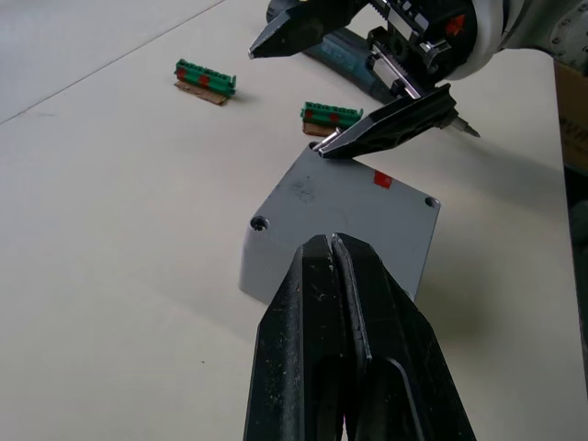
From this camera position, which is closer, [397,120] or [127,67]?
[397,120]

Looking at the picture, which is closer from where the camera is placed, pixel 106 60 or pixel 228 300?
pixel 228 300

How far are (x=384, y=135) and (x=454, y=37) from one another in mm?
55

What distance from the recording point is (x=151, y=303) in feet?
0.600

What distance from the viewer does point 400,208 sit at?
16.9 cm

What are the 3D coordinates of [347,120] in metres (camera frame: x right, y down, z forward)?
(0.043, -0.080, 0.290)

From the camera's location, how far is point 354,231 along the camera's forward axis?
0.509 feet

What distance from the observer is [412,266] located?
15.2 centimetres

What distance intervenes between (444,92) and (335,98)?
0.160 metres

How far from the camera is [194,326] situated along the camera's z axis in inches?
7.10

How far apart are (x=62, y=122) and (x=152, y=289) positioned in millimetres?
145

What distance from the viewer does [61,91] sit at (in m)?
0.263

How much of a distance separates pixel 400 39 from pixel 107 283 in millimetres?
194

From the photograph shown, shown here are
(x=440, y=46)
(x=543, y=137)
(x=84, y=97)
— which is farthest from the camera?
(x=543, y=137)

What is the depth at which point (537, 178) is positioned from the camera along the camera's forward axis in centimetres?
31.8

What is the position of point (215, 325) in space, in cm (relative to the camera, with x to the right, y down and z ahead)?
(-4.0, 5.3, 18.3)

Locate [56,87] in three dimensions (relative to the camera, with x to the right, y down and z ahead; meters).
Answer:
(-0.176, -0.098, 0.263)

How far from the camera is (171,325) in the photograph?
0.178 m

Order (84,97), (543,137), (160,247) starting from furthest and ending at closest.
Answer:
(543,137) → (84,97) → (160,247)

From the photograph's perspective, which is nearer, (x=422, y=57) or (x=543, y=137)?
(x=422, y=57)

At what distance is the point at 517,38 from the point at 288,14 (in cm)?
12.7

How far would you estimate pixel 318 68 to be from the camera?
34.9 cm

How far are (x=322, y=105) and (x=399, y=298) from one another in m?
0.243
